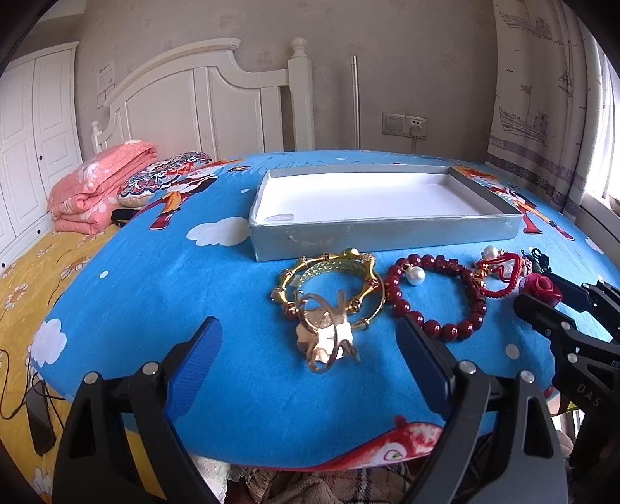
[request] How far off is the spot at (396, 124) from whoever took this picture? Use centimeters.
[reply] around 76.9cm
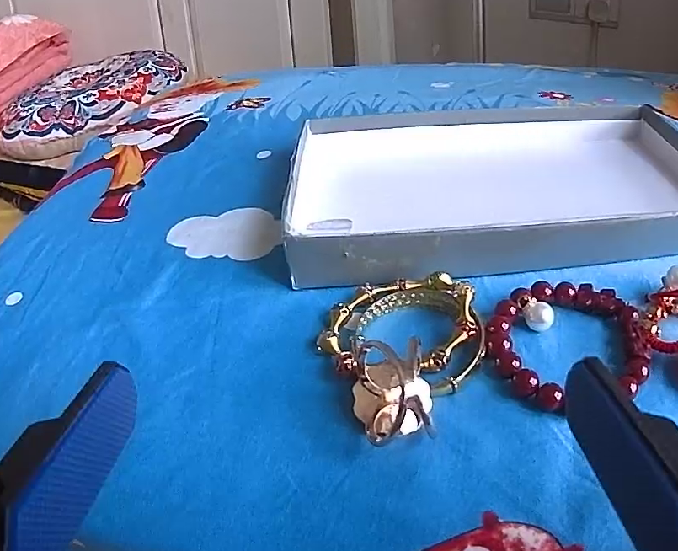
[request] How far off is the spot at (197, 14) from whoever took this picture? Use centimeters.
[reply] around 98.7cm
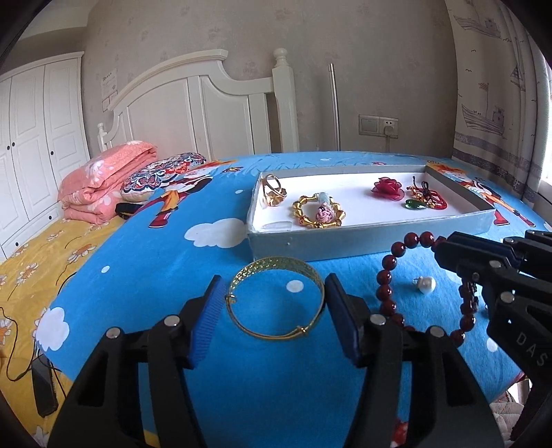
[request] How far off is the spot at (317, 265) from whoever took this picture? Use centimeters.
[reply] around 17.2cm
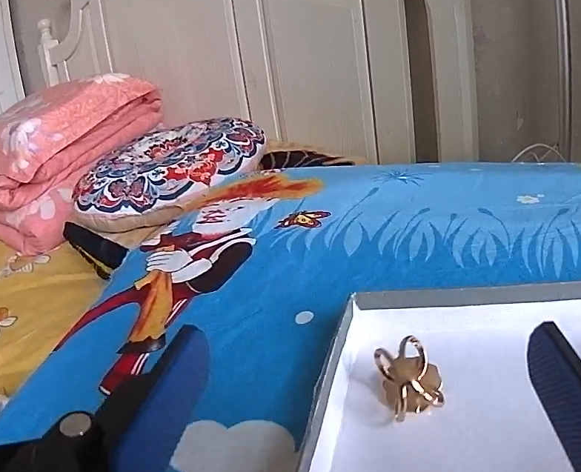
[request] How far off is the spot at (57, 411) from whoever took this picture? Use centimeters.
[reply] around 26.5cm
